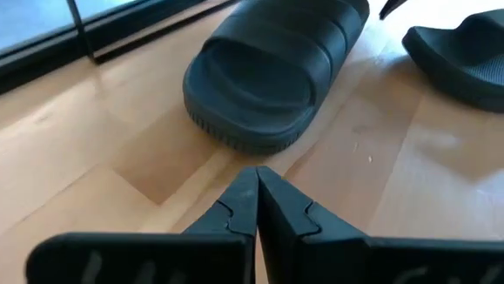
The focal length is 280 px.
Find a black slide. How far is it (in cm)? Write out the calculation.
Pixel: (265, 66)
Edges: (218, 27), (328, 88)
Size in pixels = √((328 − 218)² + (88 − 27)²) = 126 px
Physical size ≈ 8.6 cm
Distance from the camera = focal length × physical size ÷ size in pixels = 280 × 8.6 ÷ 126 = 19.1 cm
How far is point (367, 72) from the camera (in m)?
0.261
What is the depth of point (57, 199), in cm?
15.2
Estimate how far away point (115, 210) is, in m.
0.150
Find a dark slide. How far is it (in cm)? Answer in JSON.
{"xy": [458, 54], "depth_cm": 24.6}
